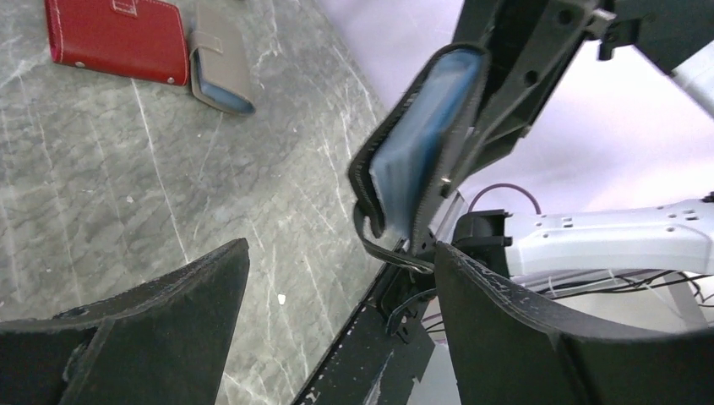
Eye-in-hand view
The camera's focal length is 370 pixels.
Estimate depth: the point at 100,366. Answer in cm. 6.3 centimetres.
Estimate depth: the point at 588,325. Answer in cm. 6.6 centimetres.
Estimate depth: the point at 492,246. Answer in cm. 41.3 centimetres.
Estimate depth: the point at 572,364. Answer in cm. 5.5 centimetres.
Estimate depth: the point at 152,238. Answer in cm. 29.4 centimetres.
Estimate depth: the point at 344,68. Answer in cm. 62.4 centimetres.
